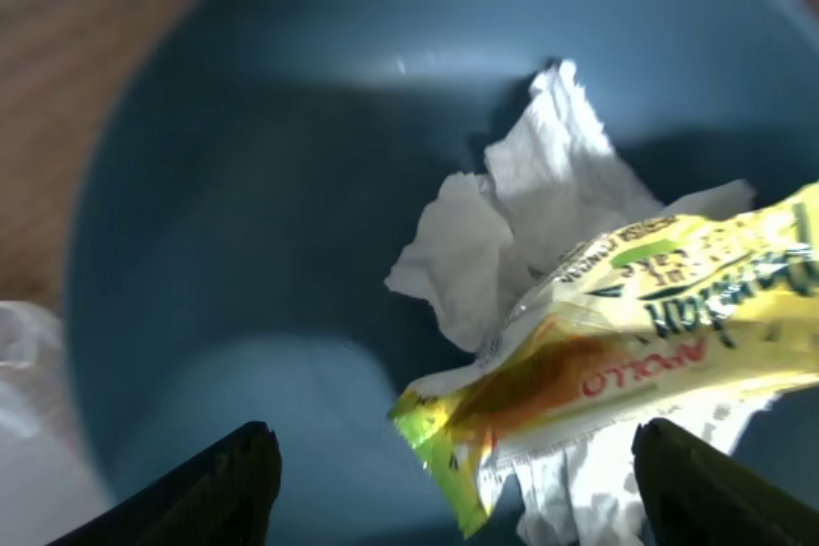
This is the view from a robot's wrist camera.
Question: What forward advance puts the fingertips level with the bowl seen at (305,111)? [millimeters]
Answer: 83 mm more.

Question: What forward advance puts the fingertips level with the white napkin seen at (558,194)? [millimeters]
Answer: 72 mm more.

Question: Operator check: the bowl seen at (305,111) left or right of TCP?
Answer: Going by the photo, left.

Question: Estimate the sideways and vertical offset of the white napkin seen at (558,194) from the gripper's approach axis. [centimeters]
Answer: Move 3.2 cm right and 2.9 cm up.

